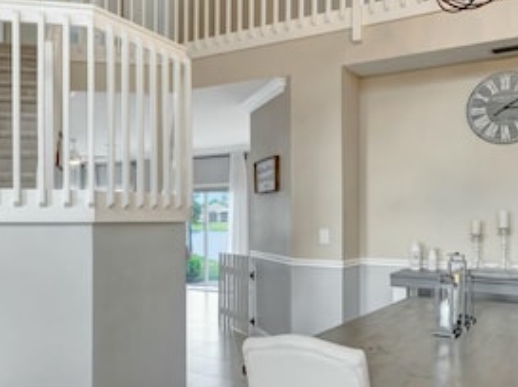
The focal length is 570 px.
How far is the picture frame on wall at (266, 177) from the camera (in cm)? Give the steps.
Edges: (266, 156), (266, 194)
Physical span ≈ 37.4 cm
Span in the image = 194 − 156 = 38 px
Depth = focal length × physical span / span in the image = 570 × 37.4 / 38 = 561.0 cm
